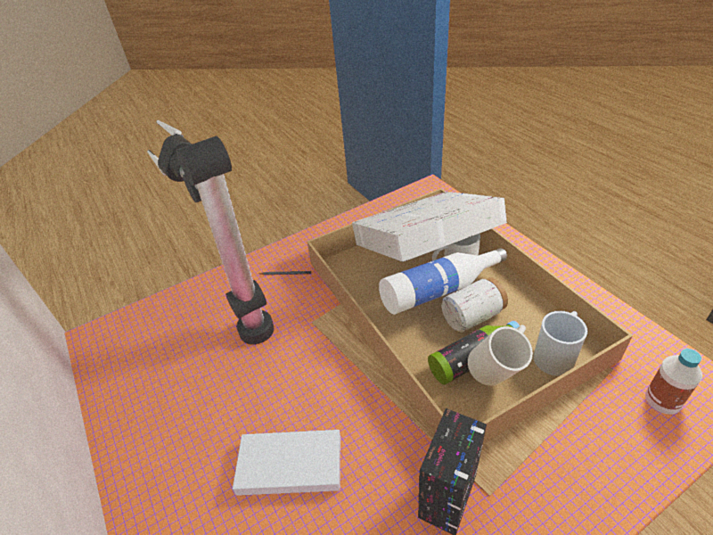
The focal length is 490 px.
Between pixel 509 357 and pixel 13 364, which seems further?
pixel 509 357

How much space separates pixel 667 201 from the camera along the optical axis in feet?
7.766

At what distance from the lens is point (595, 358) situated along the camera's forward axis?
876 mm

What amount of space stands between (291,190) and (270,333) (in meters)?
1.740

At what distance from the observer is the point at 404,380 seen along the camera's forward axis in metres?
0.921

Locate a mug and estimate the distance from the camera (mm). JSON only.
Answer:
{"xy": [554, 350], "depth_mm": 894}

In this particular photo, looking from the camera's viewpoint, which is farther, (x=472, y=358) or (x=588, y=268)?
(x=588, y=268)

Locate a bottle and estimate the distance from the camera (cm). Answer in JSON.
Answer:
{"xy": [434, 279], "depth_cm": 98.5}

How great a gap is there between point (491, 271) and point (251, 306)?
56.7 cm

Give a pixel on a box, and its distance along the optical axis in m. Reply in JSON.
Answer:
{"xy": [288, 463], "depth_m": 0.828}

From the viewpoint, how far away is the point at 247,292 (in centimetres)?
97.0

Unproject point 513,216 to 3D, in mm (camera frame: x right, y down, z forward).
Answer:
(770, -251, 2377)

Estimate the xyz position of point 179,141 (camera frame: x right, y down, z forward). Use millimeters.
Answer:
(-369, -263, 1012)

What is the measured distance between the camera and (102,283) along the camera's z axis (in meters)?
2.244

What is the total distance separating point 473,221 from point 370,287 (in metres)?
0.285

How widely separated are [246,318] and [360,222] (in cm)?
33.8

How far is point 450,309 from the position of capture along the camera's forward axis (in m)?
1.010

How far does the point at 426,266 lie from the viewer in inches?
39.57

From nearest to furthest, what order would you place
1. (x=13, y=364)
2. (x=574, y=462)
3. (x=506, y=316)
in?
(x=13, y=364) → (x=574, y=462) → (x=506, y=316)

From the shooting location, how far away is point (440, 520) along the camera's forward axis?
2.402 feet
